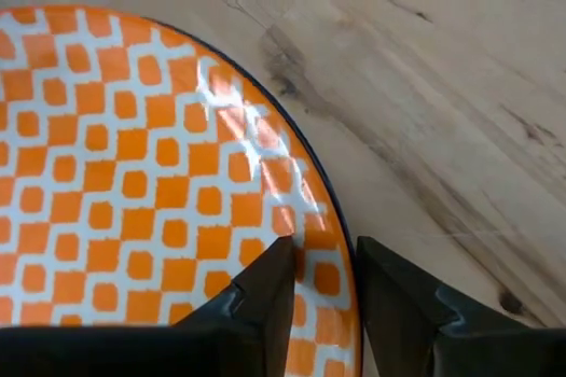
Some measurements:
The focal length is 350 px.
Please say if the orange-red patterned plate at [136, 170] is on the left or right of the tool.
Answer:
Looks like left.
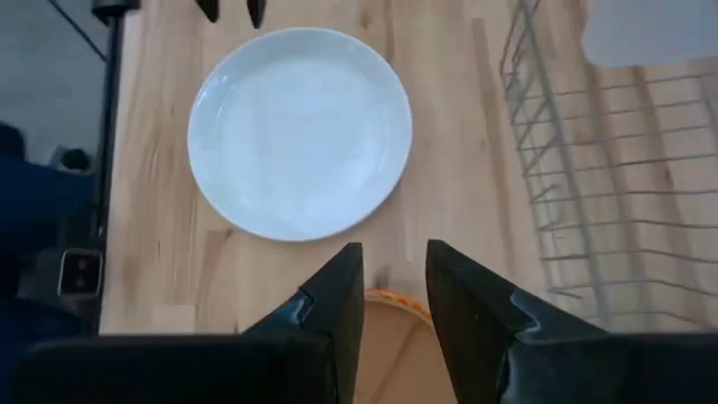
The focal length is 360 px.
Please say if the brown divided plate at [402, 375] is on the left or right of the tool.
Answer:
Looks like right.
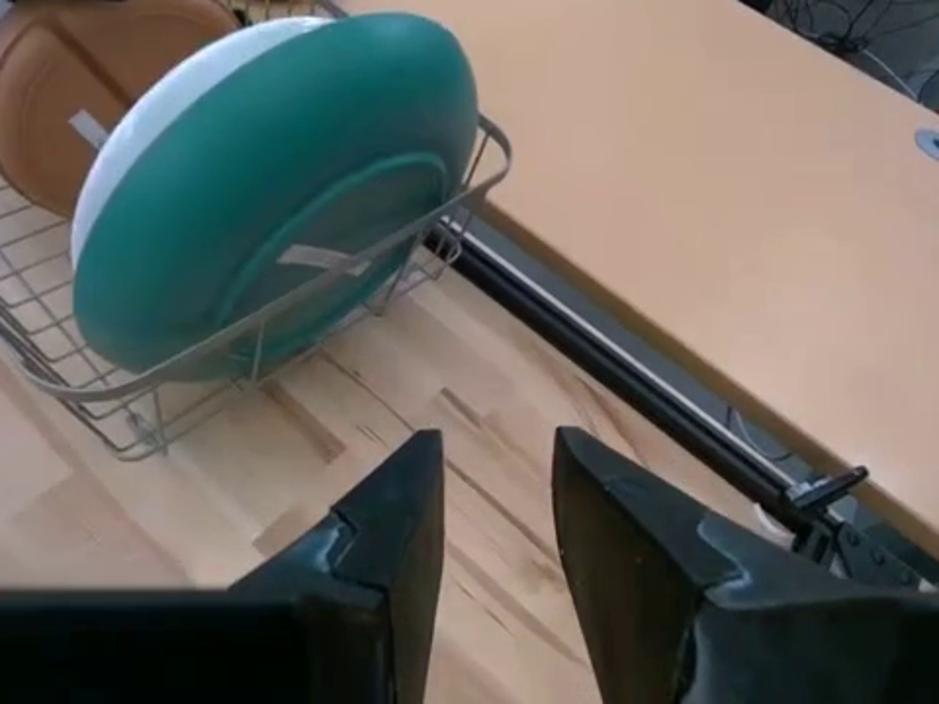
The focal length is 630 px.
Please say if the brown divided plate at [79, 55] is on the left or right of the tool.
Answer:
Looks like left.
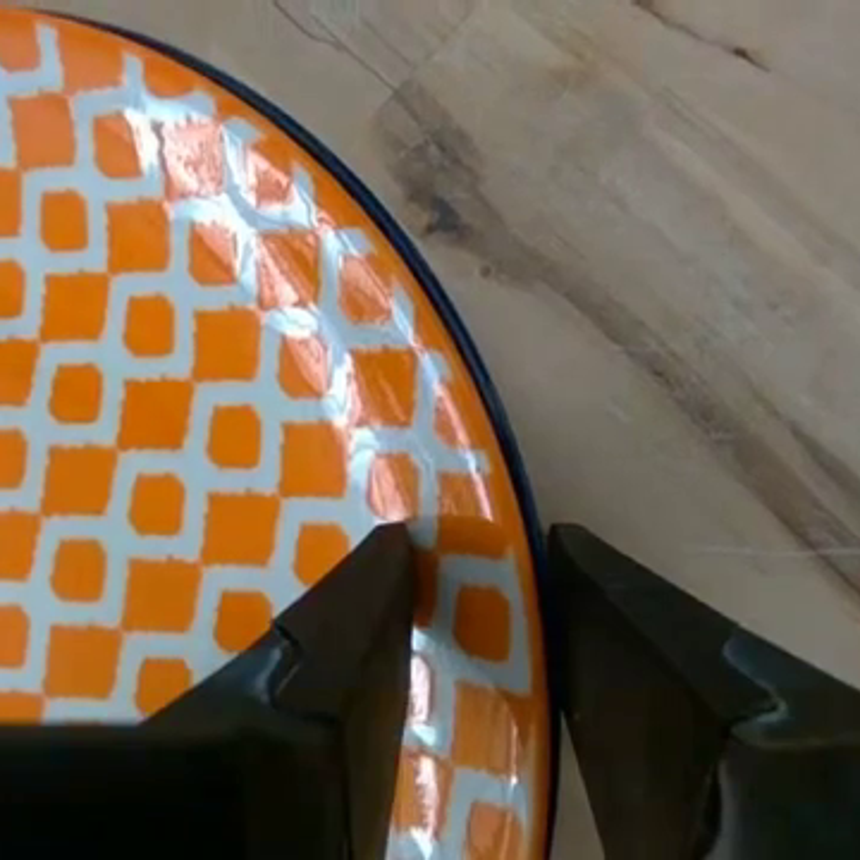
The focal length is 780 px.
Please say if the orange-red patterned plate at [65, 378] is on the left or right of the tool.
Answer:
Looks like left.
